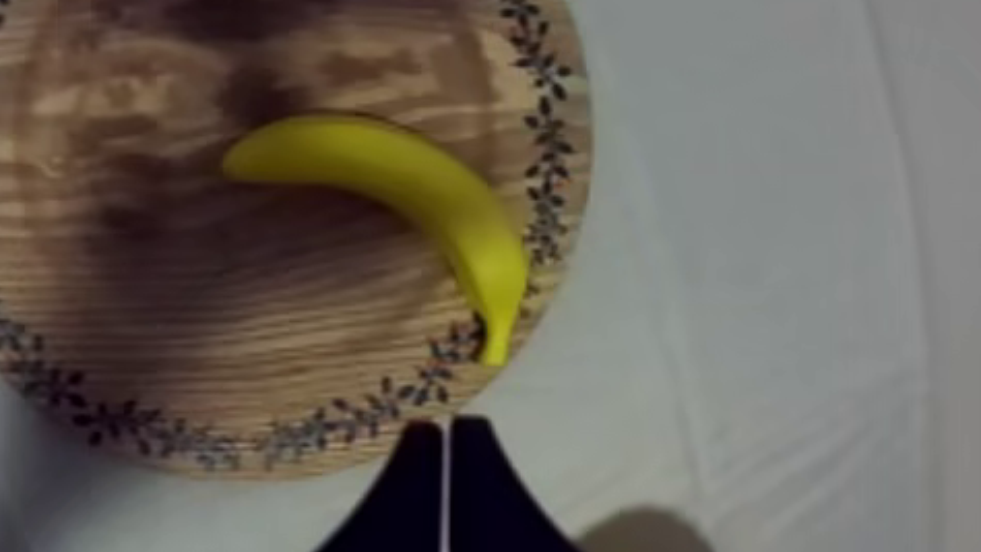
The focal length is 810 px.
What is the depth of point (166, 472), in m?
0.321
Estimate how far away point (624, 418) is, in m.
0.407
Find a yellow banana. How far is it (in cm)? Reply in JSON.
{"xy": [356, 154], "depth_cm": 31.3}
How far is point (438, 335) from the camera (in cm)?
35.7
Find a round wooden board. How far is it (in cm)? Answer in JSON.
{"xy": [226, 321], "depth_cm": 33.3}
